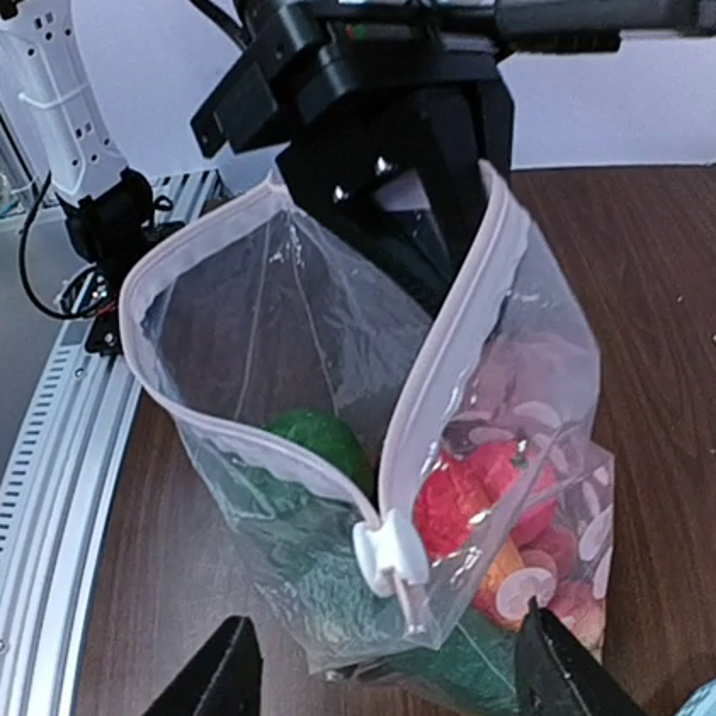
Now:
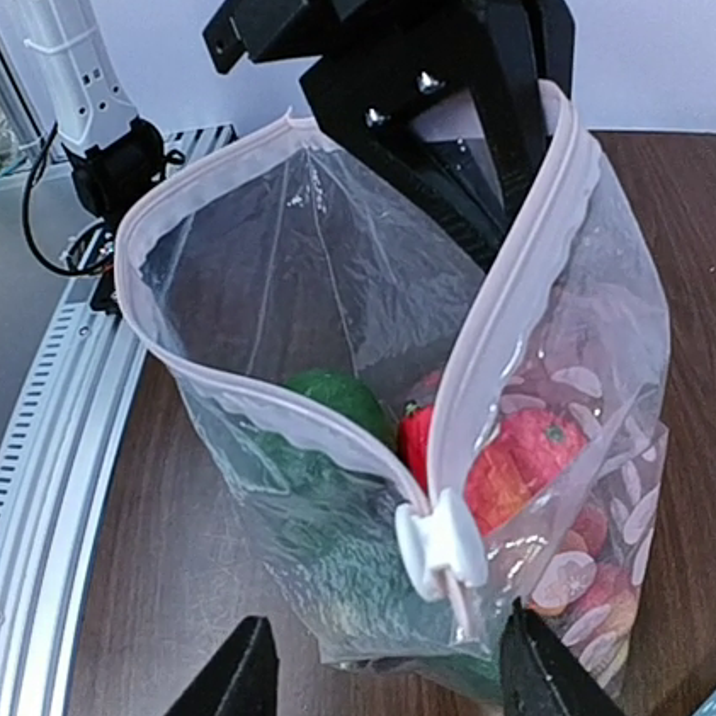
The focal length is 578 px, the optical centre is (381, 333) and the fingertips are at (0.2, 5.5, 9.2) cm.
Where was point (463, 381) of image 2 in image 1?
[408, 422]
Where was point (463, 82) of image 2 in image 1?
[412, 167]
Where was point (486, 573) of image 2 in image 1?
[427, 575]
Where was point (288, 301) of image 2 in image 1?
[272, 348]
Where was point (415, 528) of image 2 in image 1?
[369, 540]
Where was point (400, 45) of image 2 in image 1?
[359, 135]
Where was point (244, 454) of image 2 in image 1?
[236, 486]
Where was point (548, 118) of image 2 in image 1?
[485, 194]
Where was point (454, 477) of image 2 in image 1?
[401, 500]
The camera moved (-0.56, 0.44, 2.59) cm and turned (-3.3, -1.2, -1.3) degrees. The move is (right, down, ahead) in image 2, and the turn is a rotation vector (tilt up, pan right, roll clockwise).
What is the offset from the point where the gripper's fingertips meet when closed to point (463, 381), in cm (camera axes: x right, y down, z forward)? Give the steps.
Match in image 1: (408, 422)
Lens distortion: small
Without the rotation = (408, 422) rotated by (3.3, 1.2, 1.3) degrees = (418, 389)
Disparity in x = 418 - 463 = -45 px
Pixels from centre = 418 - 381 = 37 px
Depth = (focal length × move right - pixels from centre × move ahead) / disparity = (578 × (-0.56) - 37 × 2.59) / (-45) = (-323.68 - 95.83) / (-45) = -419.51 / (-45) = 9.3 cm
Right of the camera = (x - centre x) × depth / focal length = (463 - 381) × 9.3 / 578 = 1.3 cm
Down from the camera = (y - centre y) × depth / focal length = (381 - 333) × 9.3 / 578 = 0.8 cm
Offset = (right, down, depth) - fingertips = (1.3, 0.8, 9.3) - (0.2, 5.5, 9.2) = (1.1, -4.7, 0.1) cm
Between the fingers? no
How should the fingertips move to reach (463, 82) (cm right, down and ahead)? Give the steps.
Match in image 1: (412, 167)
Lens distortion: too large to triangulate
Depth by eye ≈ 12.4 cm
Right of the camera ≈ 1.9 cm
Down from the camera ≈ -5.8 cm
Offset = (right, down, depth) - fingertips = (1.9, -5.8, 12.4) - (0.2, 5.5, 9.2) = (1.7, -11.3, 3.2) cm
Between the fingers? no
